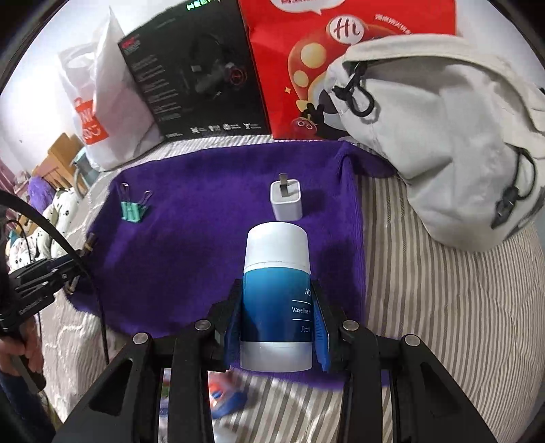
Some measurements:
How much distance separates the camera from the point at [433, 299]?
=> I'd estimate 13.8 centimeters.
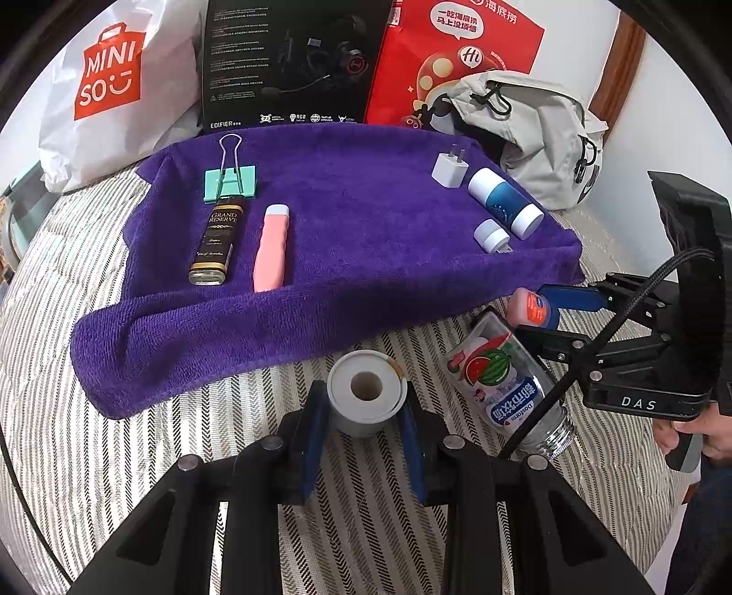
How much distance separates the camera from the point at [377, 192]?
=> I'd estimate 22.2 centimeters.
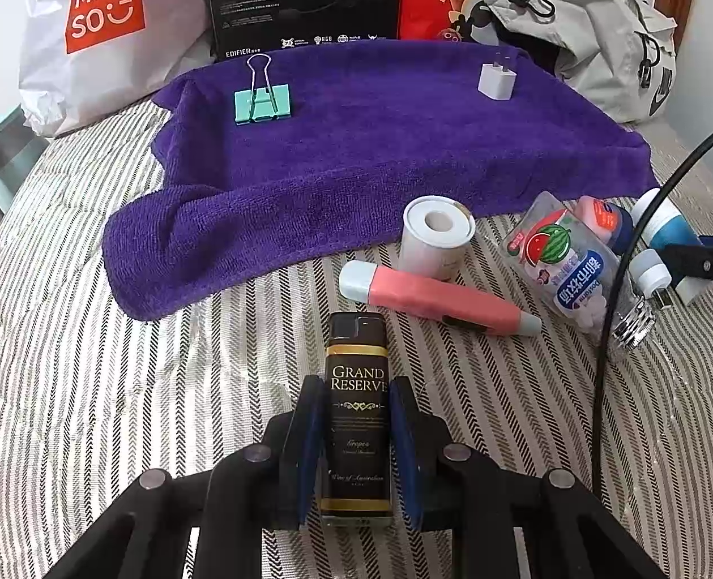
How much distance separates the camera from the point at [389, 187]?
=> I'd estimate 14.6 centimeters.
